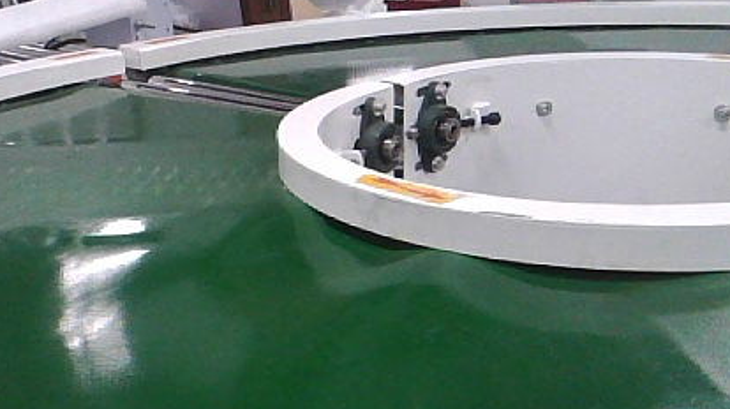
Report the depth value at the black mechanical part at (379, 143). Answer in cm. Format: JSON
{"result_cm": 95.5}

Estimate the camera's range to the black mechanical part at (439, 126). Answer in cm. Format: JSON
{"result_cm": 103.1}

